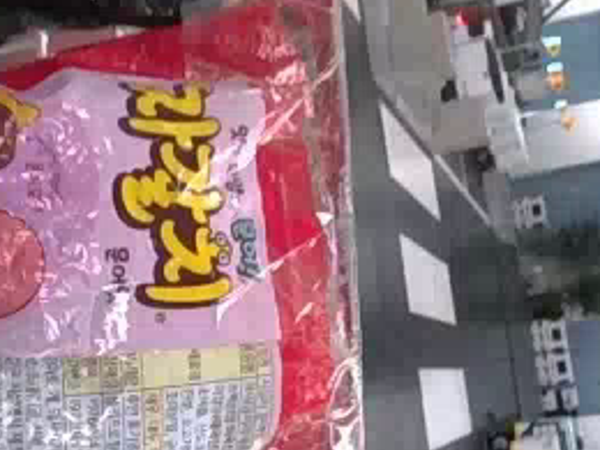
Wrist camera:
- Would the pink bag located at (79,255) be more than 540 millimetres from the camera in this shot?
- No.
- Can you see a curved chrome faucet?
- No.
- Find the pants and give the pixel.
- Can't see any pants.
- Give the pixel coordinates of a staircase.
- Not visible.
